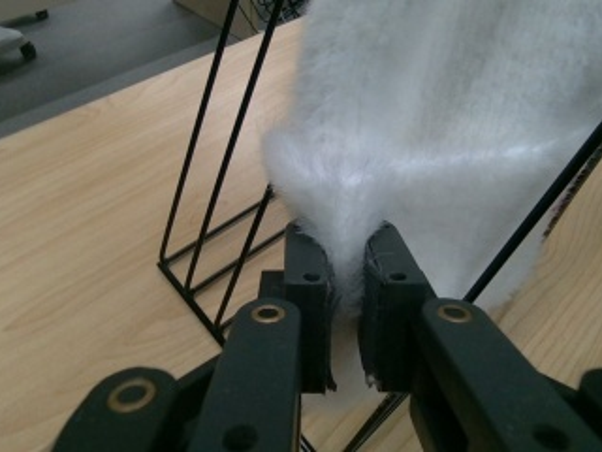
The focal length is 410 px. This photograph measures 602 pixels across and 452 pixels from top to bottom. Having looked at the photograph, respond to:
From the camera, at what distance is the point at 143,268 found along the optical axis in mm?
264

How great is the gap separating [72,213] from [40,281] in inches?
2.23

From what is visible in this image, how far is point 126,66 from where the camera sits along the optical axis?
1.47 m

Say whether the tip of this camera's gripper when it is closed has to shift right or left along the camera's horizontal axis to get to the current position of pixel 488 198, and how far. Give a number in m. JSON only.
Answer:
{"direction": "right", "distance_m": 0.045}

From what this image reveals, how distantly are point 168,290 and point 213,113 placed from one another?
0.607 feet

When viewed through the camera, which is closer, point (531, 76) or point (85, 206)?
point (531, 76)

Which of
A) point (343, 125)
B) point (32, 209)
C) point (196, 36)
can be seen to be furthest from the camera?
point (196, 36)

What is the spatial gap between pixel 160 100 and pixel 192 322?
23.5 centimetres

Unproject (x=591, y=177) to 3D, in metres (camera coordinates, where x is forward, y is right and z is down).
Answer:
(0.329, 0.234, -0.039)

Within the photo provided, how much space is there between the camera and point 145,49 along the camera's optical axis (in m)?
1.55

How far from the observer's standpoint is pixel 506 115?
10.4 centimetres

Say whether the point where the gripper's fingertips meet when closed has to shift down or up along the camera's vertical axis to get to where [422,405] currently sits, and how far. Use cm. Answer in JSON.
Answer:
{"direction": "down", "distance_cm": 2.3}

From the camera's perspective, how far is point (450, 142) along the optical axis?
0.341ft

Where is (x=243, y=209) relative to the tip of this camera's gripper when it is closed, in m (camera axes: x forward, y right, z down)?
(0.185, -0.050, -0.019)

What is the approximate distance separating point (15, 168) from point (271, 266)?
226 millimetres

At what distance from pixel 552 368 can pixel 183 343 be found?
209mm

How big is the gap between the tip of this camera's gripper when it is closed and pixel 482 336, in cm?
5.8

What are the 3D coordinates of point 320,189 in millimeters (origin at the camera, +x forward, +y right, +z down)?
(87, 4, -8)

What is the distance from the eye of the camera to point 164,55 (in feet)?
5.02

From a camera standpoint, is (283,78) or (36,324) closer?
(36,324)

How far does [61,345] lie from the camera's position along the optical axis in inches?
9.07

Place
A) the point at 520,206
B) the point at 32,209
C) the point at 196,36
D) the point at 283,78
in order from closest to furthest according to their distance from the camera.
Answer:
the point at 520,206 → the point at 32,209 → the point at 283,78 → the point at 196,36

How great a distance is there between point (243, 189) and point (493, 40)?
0.23 metres

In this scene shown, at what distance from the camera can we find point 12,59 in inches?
58.49

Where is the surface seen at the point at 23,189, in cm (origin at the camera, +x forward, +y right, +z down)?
(30.6, -21.2, -2.8)

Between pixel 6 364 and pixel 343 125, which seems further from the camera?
pixel 6 364

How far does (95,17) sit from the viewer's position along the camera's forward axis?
1.70 metres
